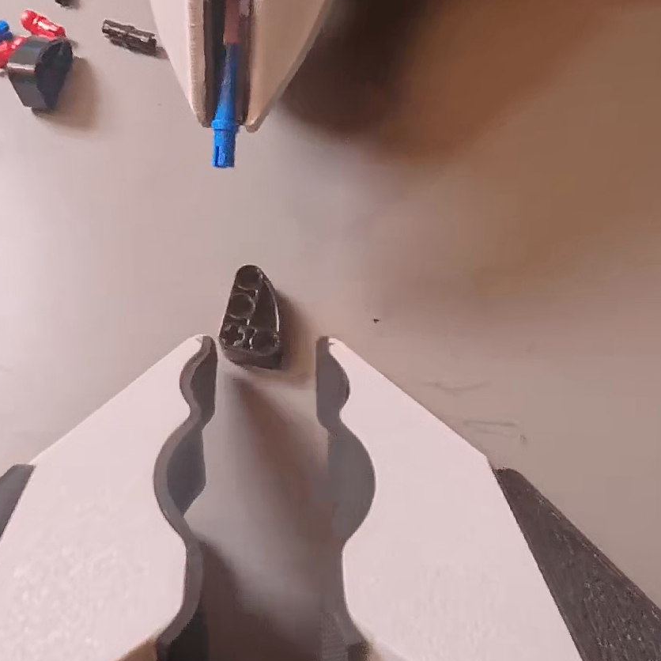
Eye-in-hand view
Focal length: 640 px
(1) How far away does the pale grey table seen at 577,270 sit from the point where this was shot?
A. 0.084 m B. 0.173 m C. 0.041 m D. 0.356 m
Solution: B
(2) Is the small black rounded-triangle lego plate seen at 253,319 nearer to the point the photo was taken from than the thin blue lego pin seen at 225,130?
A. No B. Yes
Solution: A
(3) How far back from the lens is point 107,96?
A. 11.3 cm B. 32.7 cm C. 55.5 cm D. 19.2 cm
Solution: D
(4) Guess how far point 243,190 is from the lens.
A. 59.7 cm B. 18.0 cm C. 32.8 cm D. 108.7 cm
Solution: B
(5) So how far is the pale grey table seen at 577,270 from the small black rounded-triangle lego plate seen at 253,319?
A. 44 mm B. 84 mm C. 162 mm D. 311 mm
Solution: B
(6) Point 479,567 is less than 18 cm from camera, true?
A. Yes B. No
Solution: A
